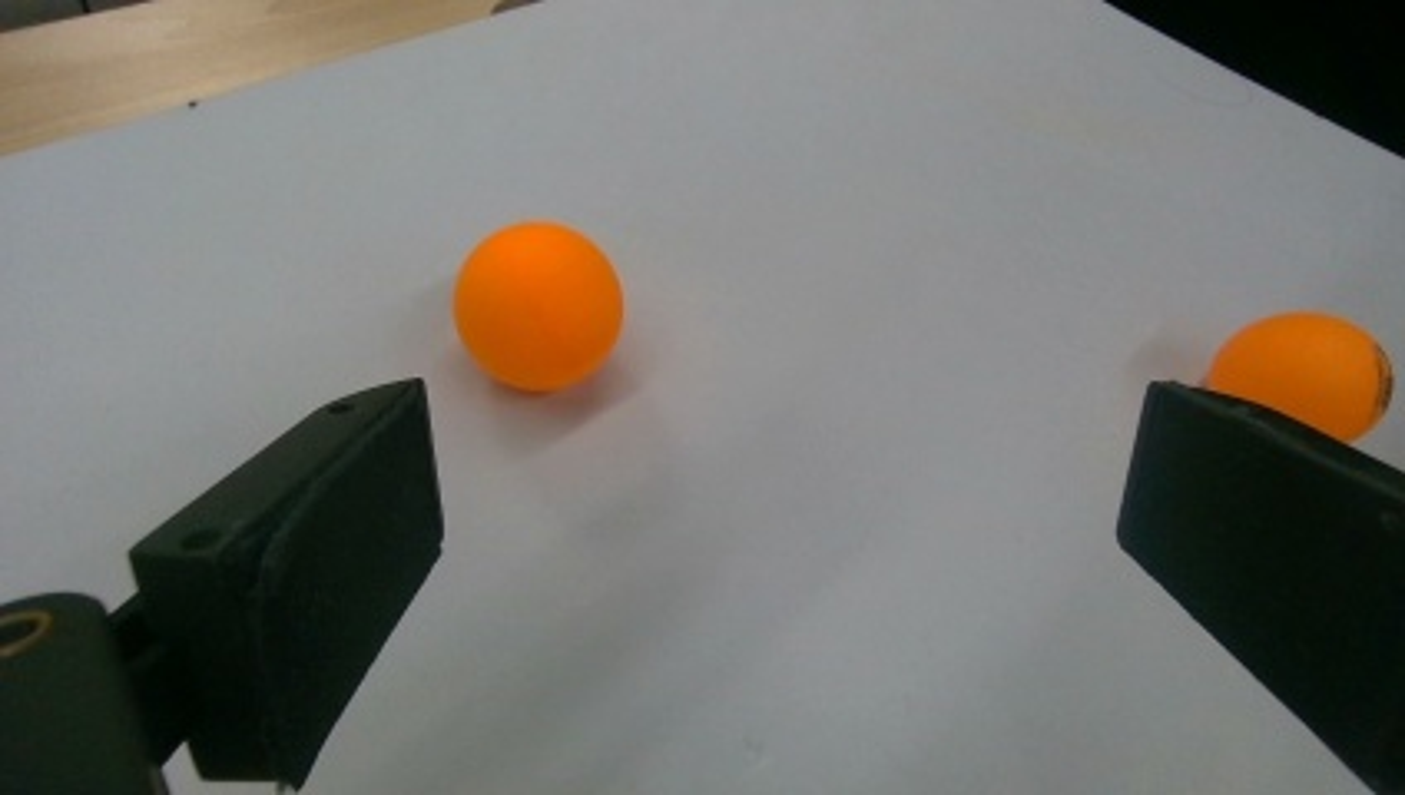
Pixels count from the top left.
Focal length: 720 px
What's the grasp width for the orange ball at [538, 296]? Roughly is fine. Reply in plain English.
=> The orange ball at [538, 296]: about 4 cm.
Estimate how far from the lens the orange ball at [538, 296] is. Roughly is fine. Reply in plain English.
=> Depth: 16 cm.
